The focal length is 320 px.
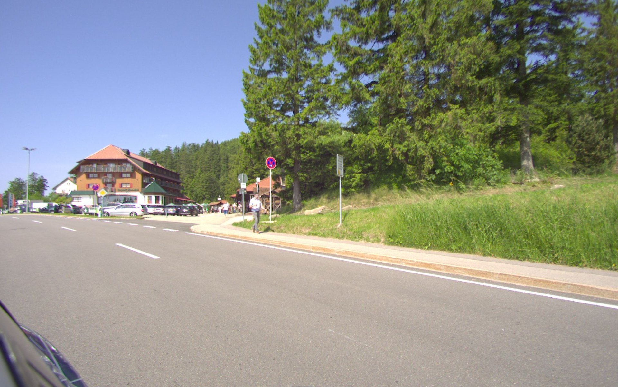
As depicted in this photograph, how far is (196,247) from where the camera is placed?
10317 mm

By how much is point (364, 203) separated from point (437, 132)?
18.0 feet

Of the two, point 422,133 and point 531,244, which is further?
point 422,133

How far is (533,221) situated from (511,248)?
2.76 ft

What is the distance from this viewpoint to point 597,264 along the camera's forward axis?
6.69m

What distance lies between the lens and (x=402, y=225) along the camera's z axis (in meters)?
10.4

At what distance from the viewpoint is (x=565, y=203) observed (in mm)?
7939

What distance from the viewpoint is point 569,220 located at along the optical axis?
7628mm

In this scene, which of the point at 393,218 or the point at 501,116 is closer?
the point at 393,218

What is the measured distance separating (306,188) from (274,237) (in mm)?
12879

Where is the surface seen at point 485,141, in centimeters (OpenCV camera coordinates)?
(1023, -282, 1817)

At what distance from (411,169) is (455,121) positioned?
3.18 meters

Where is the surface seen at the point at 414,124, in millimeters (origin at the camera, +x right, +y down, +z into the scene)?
(6304, -3764, 18376)

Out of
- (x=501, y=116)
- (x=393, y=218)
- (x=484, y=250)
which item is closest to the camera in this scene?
(x=484, y=250)

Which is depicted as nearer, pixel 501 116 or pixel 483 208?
pixel 483 208

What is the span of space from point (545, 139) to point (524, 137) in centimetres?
1124

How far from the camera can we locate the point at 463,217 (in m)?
8.93

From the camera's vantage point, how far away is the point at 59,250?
10257mm

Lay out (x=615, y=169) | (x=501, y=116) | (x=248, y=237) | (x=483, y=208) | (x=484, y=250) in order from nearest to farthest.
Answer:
(x=484, y=250) < (x=483, y=208) < (x=248, y=237) < (x=501, y=116) < (x=615, y=169)

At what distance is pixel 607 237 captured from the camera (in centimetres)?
686

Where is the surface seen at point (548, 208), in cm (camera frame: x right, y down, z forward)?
(621, 38, 814)

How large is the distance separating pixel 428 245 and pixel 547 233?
2.86 m

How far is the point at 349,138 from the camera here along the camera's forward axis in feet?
61.5
